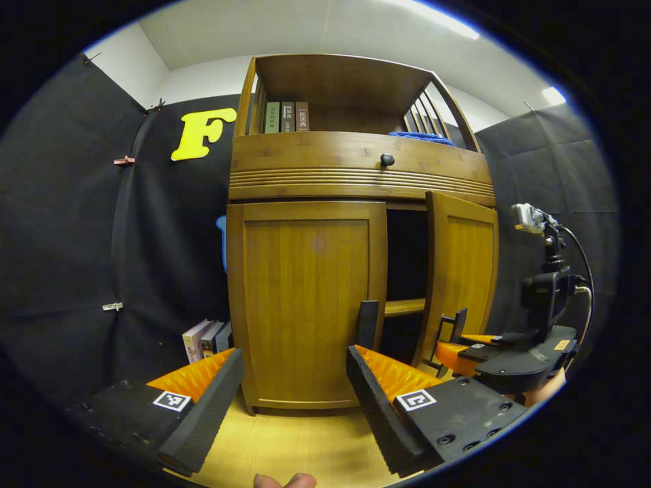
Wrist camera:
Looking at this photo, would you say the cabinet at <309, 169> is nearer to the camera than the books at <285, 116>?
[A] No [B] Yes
[B] Yes
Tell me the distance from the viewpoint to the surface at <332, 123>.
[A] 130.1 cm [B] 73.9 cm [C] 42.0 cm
[B] 73.9 cm
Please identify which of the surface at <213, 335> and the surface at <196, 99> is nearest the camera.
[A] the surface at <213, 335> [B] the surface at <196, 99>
[A] the surface at <213, 335>
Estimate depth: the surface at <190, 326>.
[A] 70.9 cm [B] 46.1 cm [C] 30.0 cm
[A] 70.9 cm
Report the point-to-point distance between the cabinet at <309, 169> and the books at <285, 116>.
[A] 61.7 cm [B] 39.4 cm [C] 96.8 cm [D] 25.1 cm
[B] 39.4 cm
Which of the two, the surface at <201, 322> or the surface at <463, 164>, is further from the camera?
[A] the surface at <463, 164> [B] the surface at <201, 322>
[B] the surface at <201, 322>
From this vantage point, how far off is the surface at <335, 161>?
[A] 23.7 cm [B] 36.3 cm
[B] 36.3 cm
